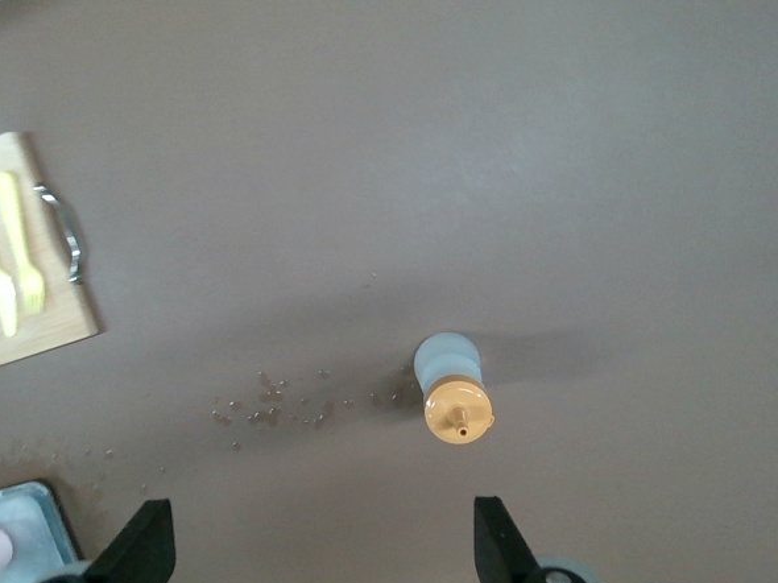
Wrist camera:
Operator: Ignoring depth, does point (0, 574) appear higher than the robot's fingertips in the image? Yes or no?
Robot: no
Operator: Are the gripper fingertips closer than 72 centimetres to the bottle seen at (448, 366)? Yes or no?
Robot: yes
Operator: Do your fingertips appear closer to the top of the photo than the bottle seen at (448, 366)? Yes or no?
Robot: no
